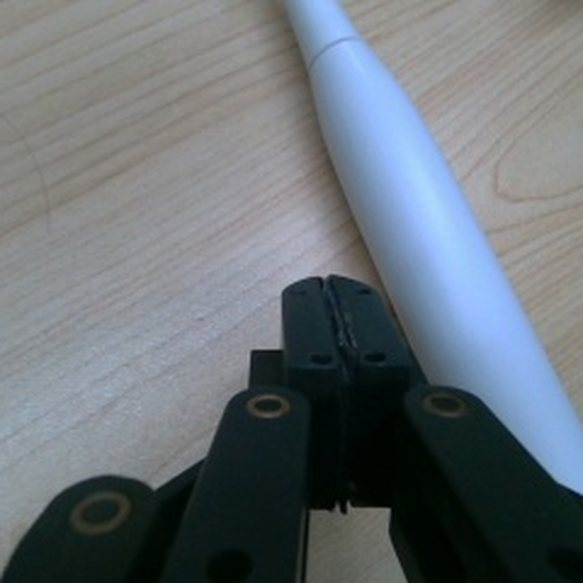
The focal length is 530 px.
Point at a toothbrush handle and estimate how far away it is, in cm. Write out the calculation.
Pixel: (436, 244)
Endpoints: (382, 278), (479, 228)
Apparent size = sqrt((479 - 382)^2 + (278 - 228)^2) = 109 px
Real size ≈ 2.4 cm
Distance from the camera = focal length * real size / apparent size = 530 * 2.4 / 109 = 11.7 cm
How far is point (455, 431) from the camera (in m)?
0.066
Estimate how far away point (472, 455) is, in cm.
6.2
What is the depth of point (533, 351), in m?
0.110
